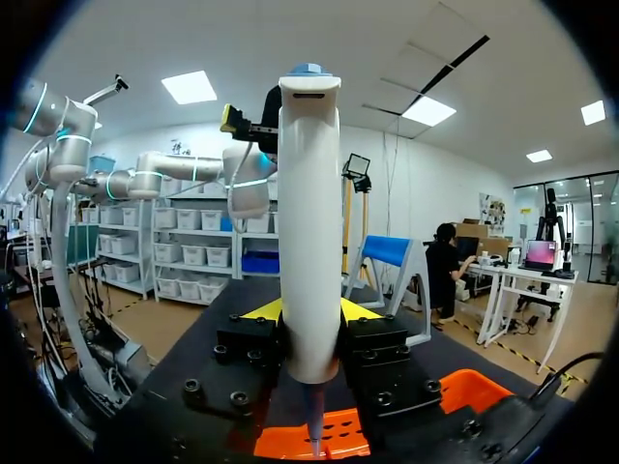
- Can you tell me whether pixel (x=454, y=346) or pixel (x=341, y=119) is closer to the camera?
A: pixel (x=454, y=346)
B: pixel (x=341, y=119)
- A
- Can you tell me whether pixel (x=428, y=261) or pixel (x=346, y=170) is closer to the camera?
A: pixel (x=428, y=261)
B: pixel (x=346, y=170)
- A
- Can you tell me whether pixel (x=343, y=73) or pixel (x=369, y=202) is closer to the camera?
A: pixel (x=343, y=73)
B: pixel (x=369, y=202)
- A
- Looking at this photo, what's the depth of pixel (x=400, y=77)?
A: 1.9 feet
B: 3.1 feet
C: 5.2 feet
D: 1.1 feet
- C
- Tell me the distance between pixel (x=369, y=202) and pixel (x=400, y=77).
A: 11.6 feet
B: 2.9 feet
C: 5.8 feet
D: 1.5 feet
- C
